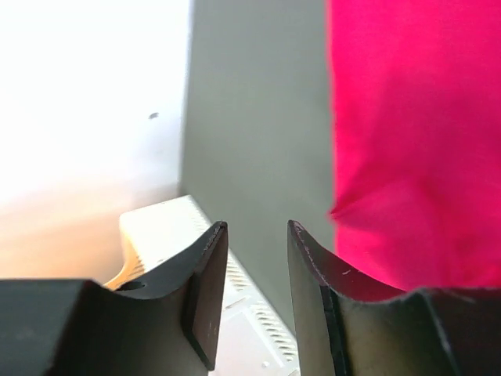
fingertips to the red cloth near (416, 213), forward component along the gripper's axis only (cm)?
0.9
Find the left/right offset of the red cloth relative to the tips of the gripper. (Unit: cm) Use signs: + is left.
-8.1
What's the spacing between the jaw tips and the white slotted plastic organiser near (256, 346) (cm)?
17.4
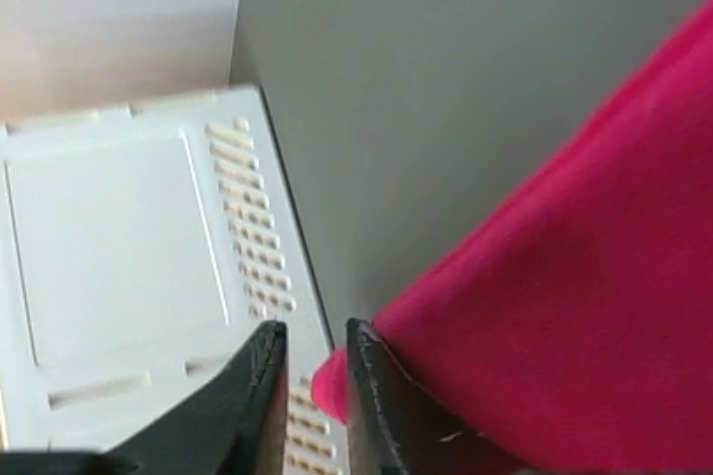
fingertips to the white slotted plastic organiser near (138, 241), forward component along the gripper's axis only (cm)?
4.4
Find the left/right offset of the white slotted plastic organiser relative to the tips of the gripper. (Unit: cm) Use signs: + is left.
5.0
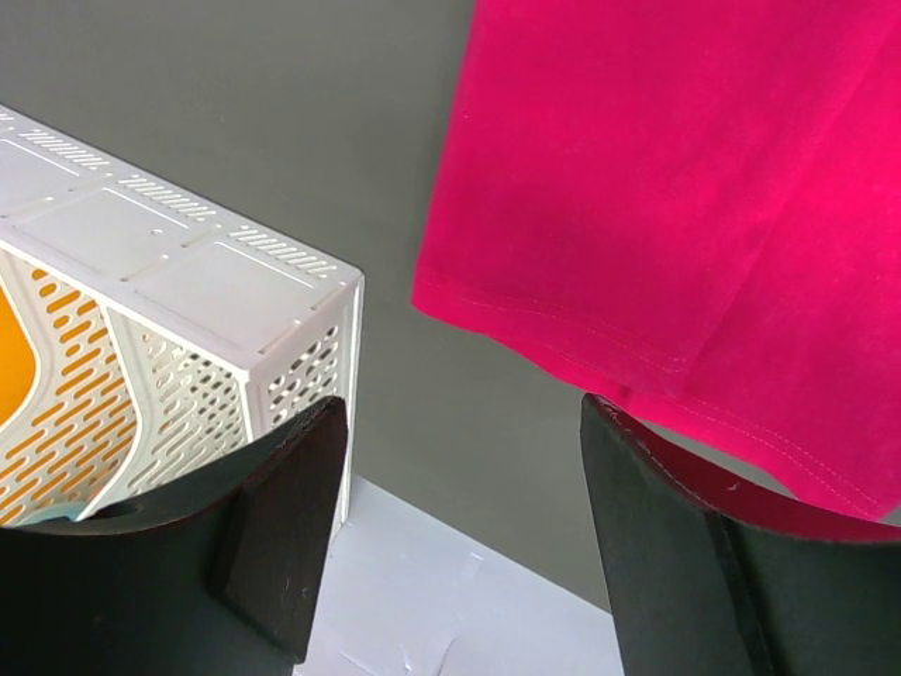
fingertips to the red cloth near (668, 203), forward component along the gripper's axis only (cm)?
7.8
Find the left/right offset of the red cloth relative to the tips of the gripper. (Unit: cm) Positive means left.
-7.1
